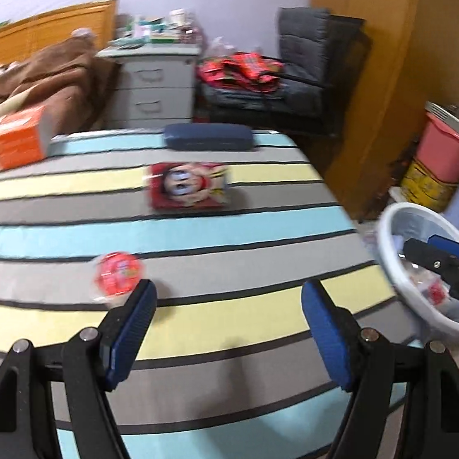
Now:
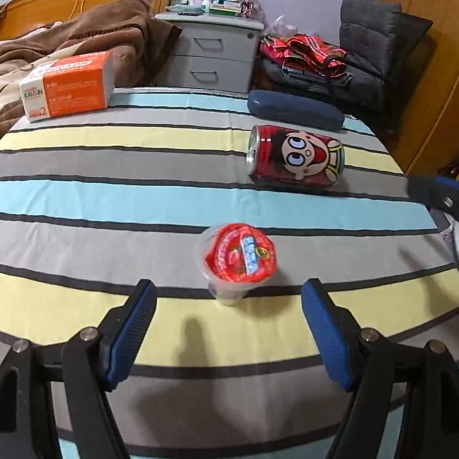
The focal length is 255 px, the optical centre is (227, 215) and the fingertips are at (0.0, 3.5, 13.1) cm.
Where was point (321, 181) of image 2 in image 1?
[211, 204]
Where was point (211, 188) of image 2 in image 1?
[119, 222]
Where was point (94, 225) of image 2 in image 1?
[33, 261]
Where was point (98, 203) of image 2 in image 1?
[37, 243]
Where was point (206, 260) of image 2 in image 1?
[95, 282]
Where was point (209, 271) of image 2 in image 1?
[98, 290]
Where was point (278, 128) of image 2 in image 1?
[169, 164]
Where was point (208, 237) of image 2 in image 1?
[95, 264]
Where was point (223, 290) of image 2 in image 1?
[115, 304]
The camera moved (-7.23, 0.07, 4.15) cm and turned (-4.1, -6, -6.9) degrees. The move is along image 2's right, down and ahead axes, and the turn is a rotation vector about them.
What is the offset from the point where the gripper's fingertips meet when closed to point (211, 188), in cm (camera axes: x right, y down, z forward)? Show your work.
In image 1: (119, 222)
Lens distortion: too large to triangulate
Depth by eye ~ 21.9 cm
Right of the camera = (x - centre x) * depth / focal length = (211 - 227) * 21.9 / 255 = -1.4 cm
Down from the camera = (y - centre y) * depth / focal length = (188 - 215) * 21.9 / 255 = -2.3 cm
From the fingertips = (right, down, depth) - fingertips = (-1.4, -2.3, 21.9) - (0.0, 3.5, 13.1) = (-1.4, -5.8, 8.8) cm
Between the fingers? no
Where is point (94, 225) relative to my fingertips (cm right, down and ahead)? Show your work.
In image 1: (33, 261)
Lens distortion: too large to triangulate
Depth by eye ~ 17.5 cm
Right of the camera ~ -10.1 cm
Down from the camera ~ 0.7 cm
From the fingertips = (right, down, depth) - fingertips = (-10.1, 0.7, 17.5) - (0.0, 3.5, 13.1) = (-10.1, -2.8, 4.4) cm
Between the fingers? no
